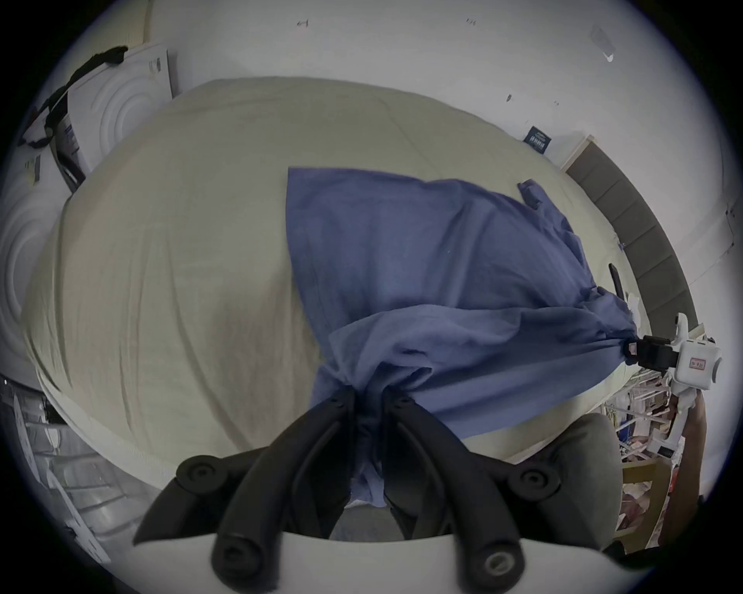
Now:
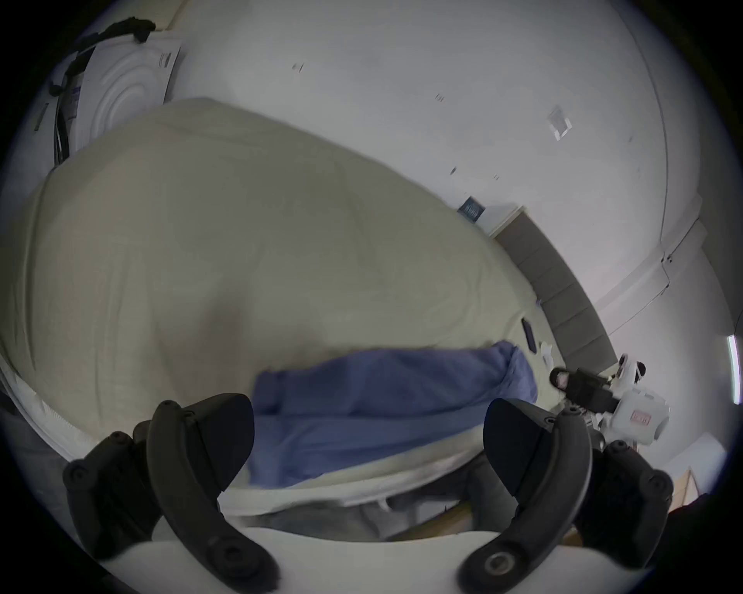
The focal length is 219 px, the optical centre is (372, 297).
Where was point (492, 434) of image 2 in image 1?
on the gripper
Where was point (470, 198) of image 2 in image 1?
[534, 128]
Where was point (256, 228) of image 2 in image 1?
[285, 172]
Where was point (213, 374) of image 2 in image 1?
[235, 356]
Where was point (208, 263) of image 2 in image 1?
[227, 221]
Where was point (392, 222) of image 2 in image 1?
[454, 149]
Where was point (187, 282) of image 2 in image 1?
[203, 248]
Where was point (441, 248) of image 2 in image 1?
[517, 177]
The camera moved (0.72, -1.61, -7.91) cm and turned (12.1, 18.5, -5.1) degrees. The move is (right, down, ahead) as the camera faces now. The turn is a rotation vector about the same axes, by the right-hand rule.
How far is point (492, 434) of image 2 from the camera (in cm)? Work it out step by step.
Match in image 1: it moves with the camera, so can't triangulate
Depth ≈ 7.2 cm
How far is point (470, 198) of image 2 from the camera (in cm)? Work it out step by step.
Match in image 1: (534, 128)
Lens distortion: too large to triangulate
Depth ≈ 123.4 cm
